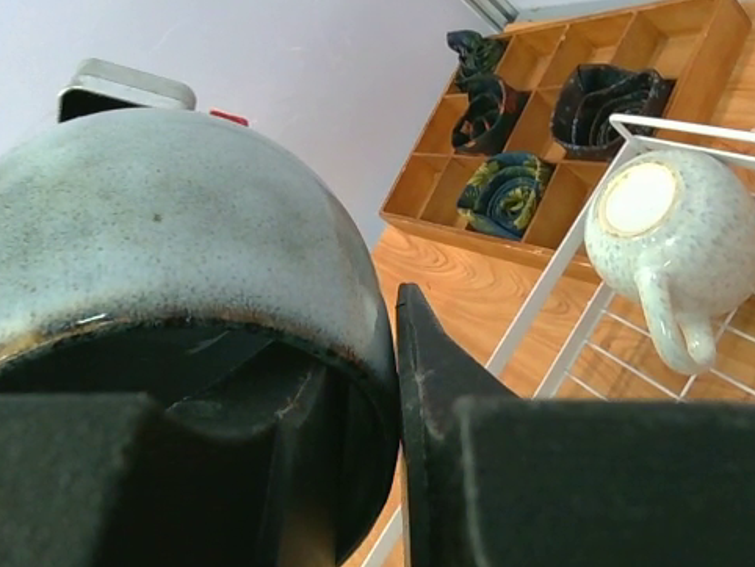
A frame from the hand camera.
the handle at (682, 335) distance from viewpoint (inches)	14
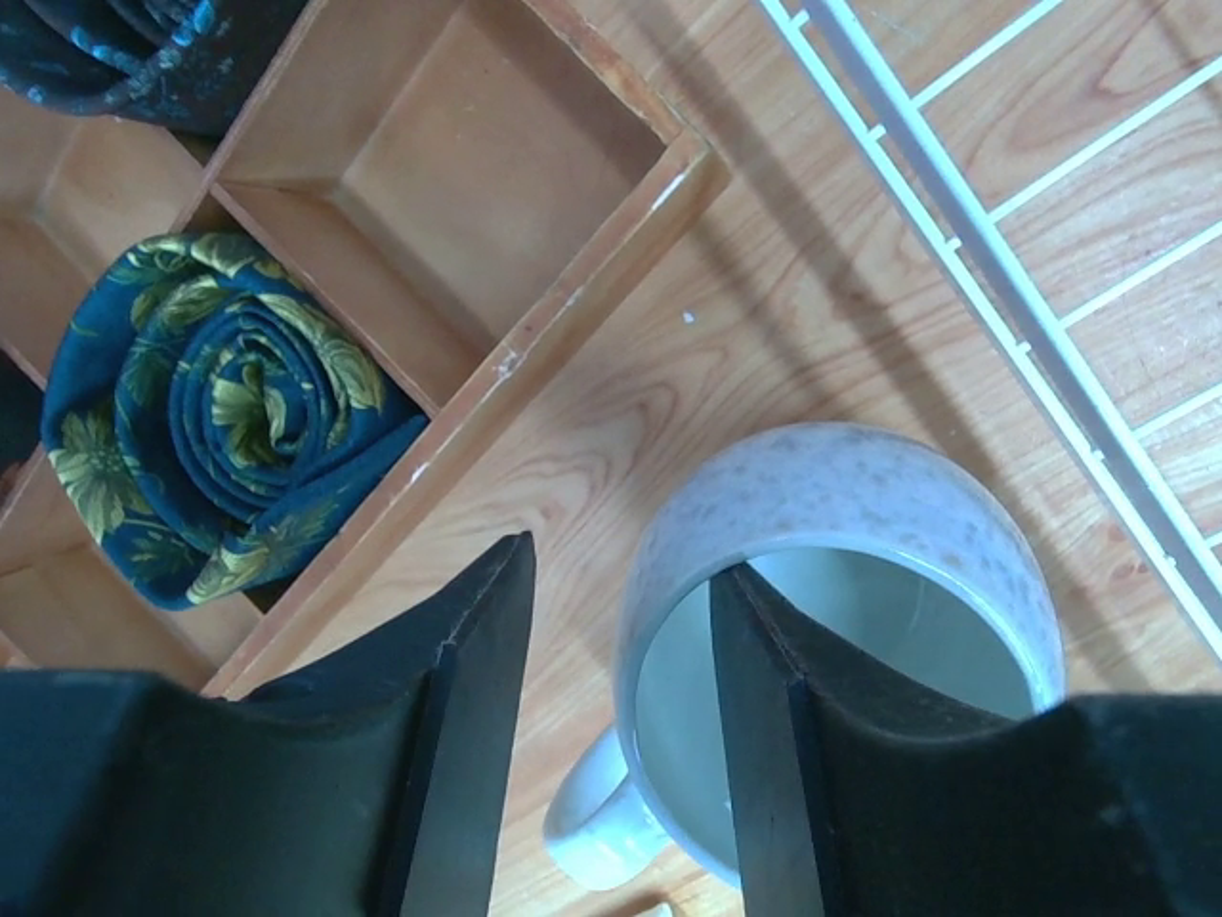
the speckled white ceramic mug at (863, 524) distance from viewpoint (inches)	5
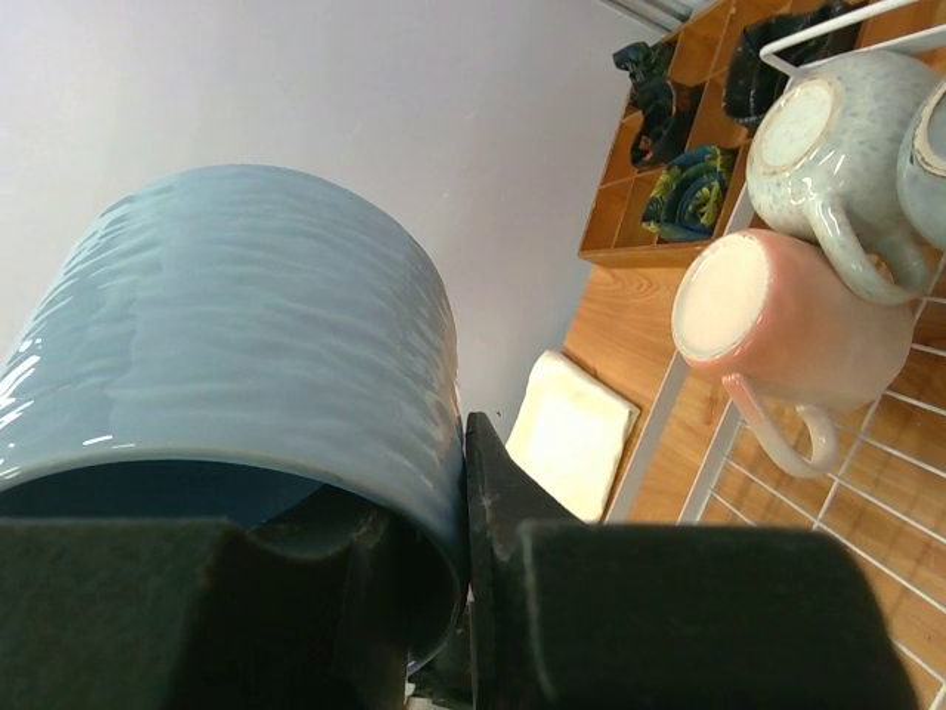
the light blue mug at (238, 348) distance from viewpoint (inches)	3
